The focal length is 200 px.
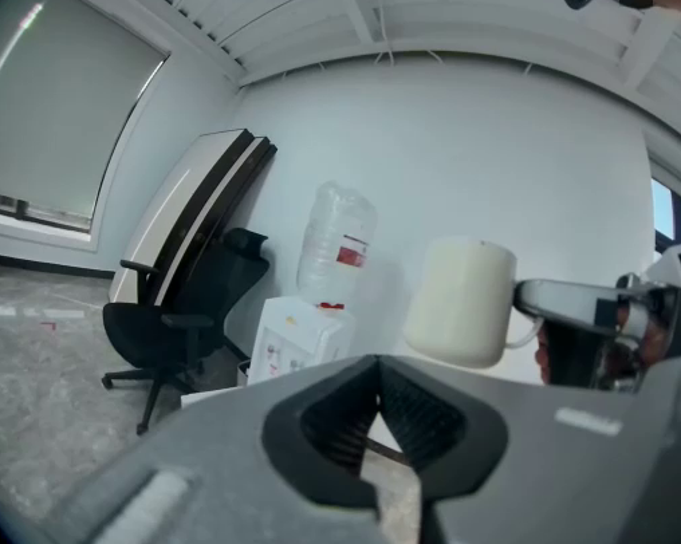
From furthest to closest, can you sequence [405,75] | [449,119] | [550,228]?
[405,75] > [449,119] > [550,228]

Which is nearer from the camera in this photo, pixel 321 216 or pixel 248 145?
pixel 321 216

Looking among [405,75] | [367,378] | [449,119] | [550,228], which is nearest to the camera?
[367,378]

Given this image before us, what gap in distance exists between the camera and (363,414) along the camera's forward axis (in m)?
0.10

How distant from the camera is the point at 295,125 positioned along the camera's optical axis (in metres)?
1.41

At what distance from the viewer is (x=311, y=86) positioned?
1.40 m

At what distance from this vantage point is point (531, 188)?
2.269ft

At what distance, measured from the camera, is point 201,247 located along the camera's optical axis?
1.27 meters

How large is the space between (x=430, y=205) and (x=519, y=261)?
0.52 m

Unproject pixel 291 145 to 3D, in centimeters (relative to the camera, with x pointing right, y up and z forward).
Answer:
(-40.3, 97.3, 139.9)

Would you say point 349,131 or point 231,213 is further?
point 231,213

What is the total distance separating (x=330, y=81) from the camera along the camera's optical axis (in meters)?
1.32

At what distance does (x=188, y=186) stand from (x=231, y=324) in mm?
1080

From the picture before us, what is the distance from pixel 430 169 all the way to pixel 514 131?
0.56 metres

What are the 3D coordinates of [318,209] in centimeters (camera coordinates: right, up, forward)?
(-8.6, 23.3, 73.8)

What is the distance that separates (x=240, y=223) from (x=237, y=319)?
0.76 meters

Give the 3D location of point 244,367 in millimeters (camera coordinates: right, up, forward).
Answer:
(-614, -607, 1191)

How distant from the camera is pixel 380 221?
104.3 cm

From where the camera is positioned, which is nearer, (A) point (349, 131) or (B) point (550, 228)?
(B) point (550, 228)

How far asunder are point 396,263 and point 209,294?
3.526 feet

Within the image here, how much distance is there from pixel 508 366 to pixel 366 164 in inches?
52.29

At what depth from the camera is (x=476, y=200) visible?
2.700 feet

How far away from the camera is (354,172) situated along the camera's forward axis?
1.14 meters
